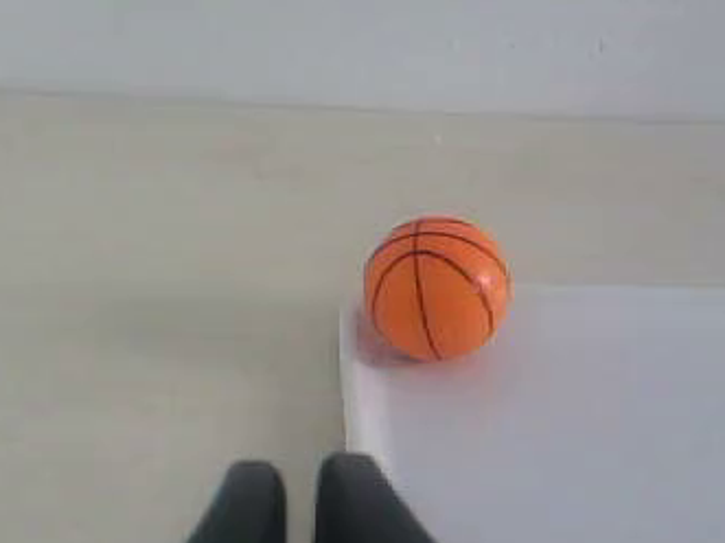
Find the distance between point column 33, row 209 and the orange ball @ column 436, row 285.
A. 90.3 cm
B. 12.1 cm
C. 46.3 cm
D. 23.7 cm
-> D
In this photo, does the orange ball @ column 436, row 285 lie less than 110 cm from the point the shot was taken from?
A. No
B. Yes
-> B
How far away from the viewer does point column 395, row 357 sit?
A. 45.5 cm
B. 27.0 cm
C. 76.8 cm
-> A
